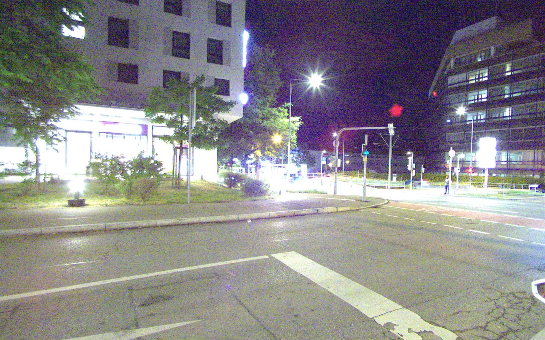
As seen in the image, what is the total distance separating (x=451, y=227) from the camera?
760 cm

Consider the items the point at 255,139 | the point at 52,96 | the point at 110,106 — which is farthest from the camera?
the point at 255,139

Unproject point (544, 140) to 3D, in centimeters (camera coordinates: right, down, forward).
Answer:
(4538, -517, 4708)

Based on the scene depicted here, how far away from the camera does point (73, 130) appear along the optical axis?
17771 mm

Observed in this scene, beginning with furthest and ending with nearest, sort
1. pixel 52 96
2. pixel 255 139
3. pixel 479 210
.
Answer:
pixel 255 139
pixel 479 210
pixel 52 96

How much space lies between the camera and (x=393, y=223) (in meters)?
7.95

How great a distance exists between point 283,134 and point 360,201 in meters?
18.0

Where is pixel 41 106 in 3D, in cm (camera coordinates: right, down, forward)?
(-760, -205, 909)

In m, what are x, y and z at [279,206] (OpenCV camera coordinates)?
(0.15, 1.14, 9.48)

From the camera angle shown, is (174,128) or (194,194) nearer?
(194,194)

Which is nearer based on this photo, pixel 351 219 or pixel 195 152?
pixel 351 219

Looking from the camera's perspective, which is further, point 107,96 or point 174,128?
point 107,96

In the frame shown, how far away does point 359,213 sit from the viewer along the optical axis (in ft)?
31.8

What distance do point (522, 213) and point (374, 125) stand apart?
14.3 metres

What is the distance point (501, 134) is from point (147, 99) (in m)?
59.9

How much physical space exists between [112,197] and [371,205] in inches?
412

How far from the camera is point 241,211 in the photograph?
839 centimetres

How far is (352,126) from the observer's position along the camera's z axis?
2283 centimetres

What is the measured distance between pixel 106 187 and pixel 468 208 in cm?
1577

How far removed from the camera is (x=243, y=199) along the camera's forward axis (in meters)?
10.8

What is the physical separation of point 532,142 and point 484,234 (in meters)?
54.6

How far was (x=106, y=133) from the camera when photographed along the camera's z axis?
18728 millimetres

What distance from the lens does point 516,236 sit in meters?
6.79
